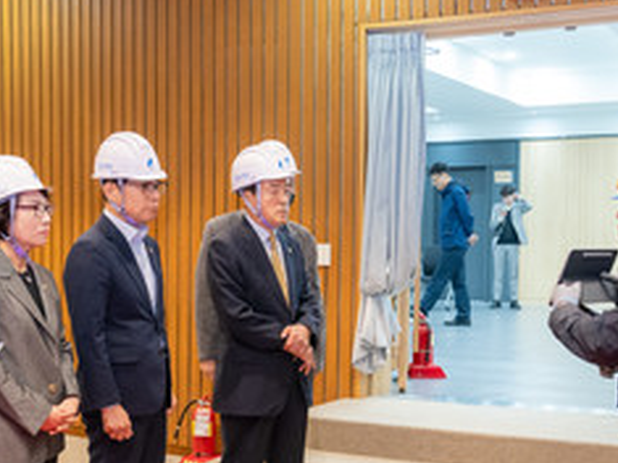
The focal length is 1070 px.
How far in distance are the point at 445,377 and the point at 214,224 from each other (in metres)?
3.75

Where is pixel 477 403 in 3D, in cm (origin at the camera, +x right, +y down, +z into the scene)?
(103, 105, 647)

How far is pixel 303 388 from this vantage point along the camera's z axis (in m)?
4.55

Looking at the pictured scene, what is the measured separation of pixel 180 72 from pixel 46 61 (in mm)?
1232

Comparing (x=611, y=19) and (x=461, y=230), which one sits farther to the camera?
(x=461, y=230)

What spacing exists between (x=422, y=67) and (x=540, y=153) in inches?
408

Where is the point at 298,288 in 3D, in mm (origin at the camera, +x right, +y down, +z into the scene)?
(-46, 247, 4601)

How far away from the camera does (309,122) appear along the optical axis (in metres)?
7.07

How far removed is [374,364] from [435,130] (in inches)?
427

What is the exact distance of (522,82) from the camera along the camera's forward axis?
15.2 metres

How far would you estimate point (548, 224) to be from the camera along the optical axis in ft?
55.7

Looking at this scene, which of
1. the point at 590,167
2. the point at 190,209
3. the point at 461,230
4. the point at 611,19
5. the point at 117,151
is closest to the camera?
the point at 117,151

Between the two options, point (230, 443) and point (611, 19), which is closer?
point (230, 443)

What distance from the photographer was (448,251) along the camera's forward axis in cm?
1066

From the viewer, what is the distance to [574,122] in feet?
52.5

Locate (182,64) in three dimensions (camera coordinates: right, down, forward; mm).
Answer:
(-883, -1157, 7558)

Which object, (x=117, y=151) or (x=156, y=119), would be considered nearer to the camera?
(x=117, y=151)

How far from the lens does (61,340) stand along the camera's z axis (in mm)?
3528

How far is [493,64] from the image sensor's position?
47.2 ft

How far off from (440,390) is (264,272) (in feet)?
10.1

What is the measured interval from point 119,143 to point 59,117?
14.3ft

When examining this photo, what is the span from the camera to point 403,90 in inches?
266

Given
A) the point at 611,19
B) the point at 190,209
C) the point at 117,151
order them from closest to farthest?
the point at 117,151
the point at 611,19
the point at 190,209
